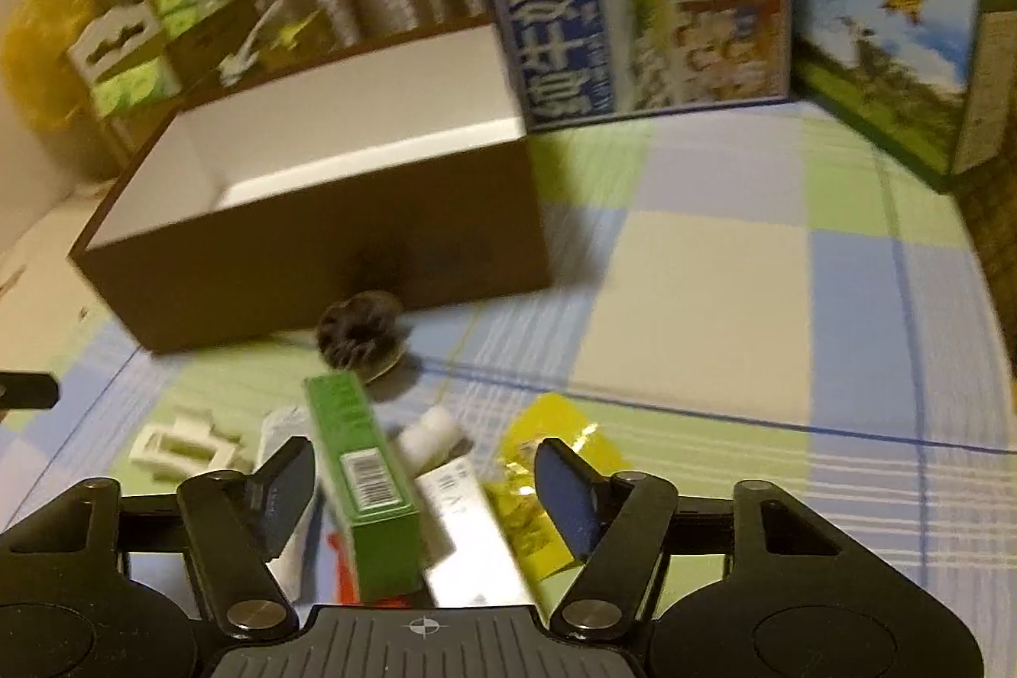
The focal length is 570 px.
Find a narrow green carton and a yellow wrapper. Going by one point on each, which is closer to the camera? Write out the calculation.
Narrow green carton: at (367, 489), depth ≈ 22.9 cm
Yellow wrapper: at (537, 544), depth ≈ 25.8 cm
Depths: 22.9 < 25.8
Closer to the camera: narrow green carton
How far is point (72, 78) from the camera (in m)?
1.292
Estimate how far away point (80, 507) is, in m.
0.074
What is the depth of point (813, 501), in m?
0.232
